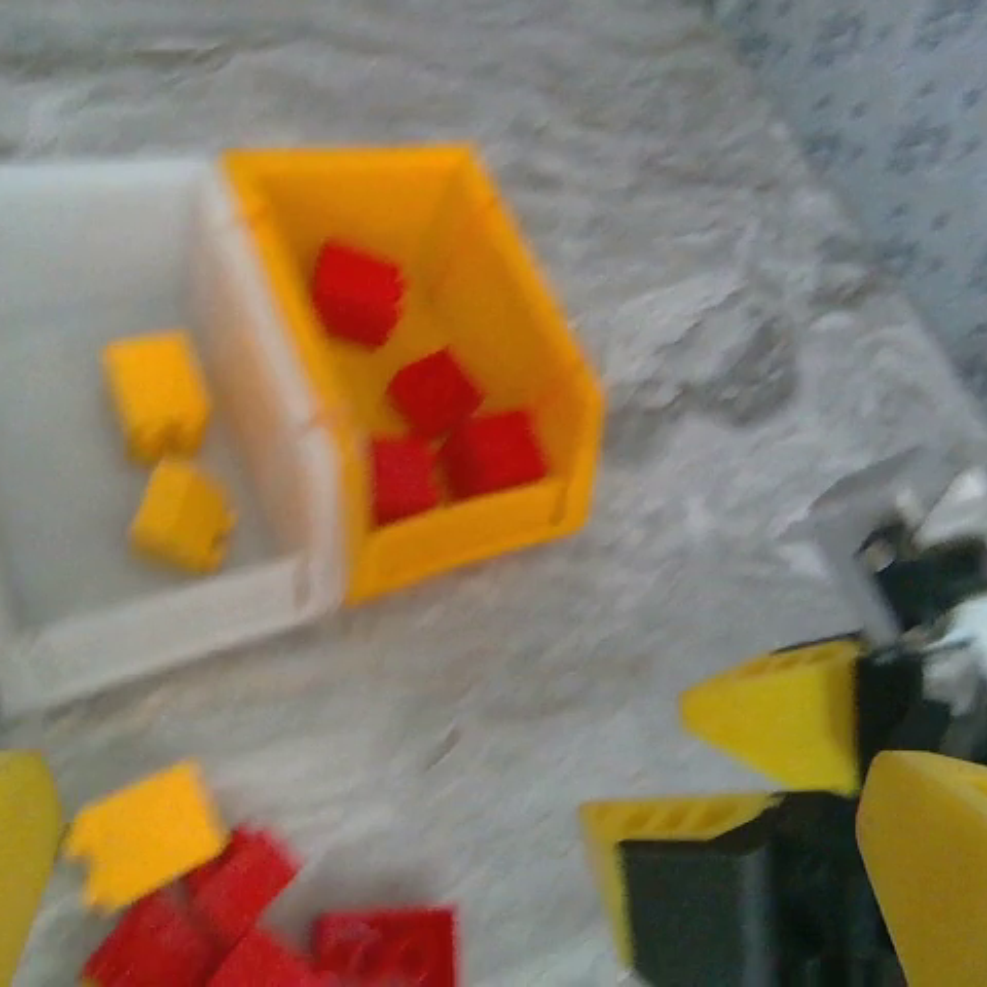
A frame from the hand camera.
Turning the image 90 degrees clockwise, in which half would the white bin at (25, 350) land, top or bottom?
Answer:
top
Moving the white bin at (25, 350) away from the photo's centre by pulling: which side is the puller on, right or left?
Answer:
left
